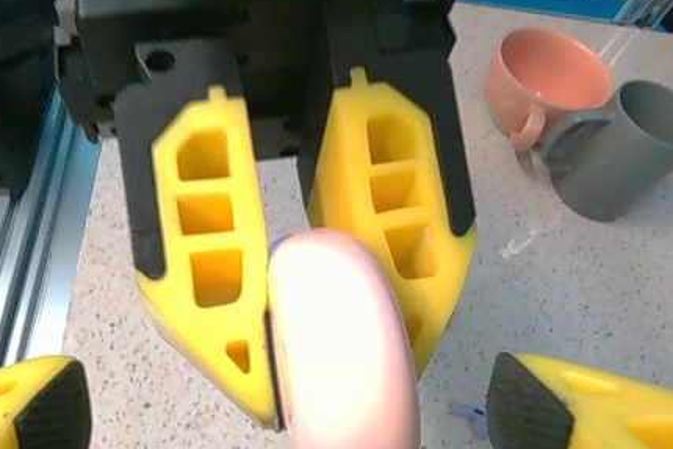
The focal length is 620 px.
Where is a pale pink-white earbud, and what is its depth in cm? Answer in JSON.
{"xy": [341, 343], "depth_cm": 9.7}
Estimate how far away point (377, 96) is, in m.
0.127
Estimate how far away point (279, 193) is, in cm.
53.6
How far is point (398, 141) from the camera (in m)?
0.129
